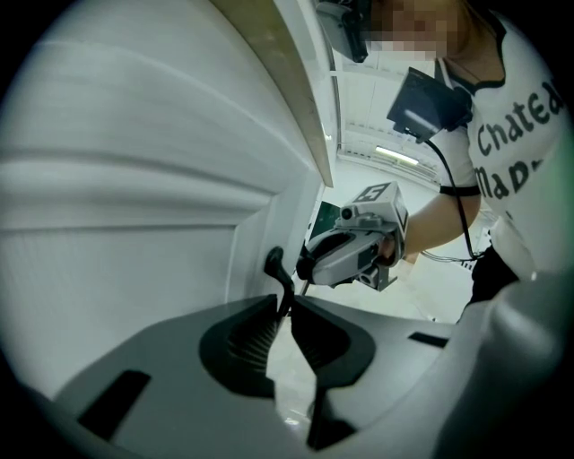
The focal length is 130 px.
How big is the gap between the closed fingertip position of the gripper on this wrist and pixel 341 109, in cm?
309.5

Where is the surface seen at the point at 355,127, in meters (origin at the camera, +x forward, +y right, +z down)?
(2.463, 1.571, -2.344)

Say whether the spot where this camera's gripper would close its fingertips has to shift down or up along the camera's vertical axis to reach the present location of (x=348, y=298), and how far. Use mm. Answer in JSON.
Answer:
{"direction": "down", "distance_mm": 557}

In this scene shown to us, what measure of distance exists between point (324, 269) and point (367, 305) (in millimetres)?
1293

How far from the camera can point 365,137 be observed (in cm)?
255.2

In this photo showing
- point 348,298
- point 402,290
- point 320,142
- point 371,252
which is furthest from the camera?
point 402,290

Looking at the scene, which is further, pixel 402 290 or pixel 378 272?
pixel 402 290

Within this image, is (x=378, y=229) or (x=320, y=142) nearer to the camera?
(x=378, y=229)

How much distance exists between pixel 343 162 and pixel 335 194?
1.051m

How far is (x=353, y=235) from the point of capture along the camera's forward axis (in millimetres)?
180

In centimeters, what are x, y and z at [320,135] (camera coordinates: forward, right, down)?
(20.5, 5.9, -16.5)

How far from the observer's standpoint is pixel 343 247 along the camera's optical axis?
0.155 m

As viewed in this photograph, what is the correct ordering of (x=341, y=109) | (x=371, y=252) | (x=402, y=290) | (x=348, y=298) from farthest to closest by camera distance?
1. (x=341, y=109)
2. (x=402, y=290)
3. (x=348, y=298)
4. (x=371, y=252)

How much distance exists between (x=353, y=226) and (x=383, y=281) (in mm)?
104

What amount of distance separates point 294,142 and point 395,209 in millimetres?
183

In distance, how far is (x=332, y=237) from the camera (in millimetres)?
202

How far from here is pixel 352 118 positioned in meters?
2.255

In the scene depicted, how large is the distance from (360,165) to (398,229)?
4471mm

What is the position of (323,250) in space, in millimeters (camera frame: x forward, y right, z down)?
(194, 54, 30)

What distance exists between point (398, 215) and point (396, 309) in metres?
1.502

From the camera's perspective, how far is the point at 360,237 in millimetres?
169

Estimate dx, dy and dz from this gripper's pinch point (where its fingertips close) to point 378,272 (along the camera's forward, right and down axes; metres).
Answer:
(0.074, 0.135, 0.014)

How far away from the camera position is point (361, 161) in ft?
11.335

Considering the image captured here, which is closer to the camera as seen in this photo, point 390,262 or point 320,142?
point 390,262

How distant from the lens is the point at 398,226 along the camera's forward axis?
0.158m

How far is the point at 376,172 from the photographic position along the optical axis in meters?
3.440
